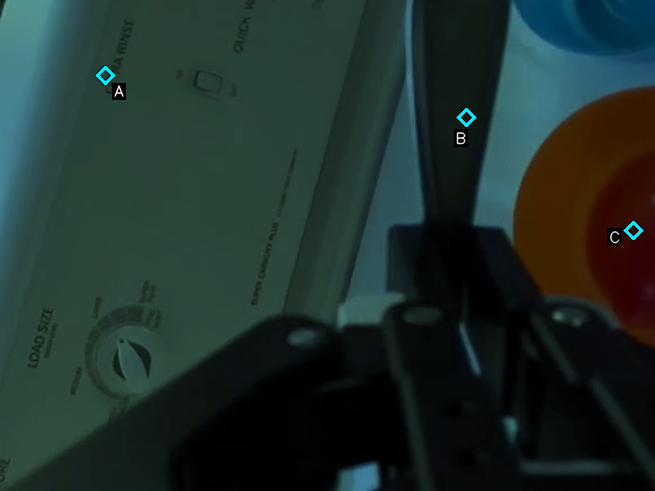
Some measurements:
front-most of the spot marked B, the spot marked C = The spot marked B.
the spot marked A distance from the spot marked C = 0.288 m.
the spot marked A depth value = 0.449 m.
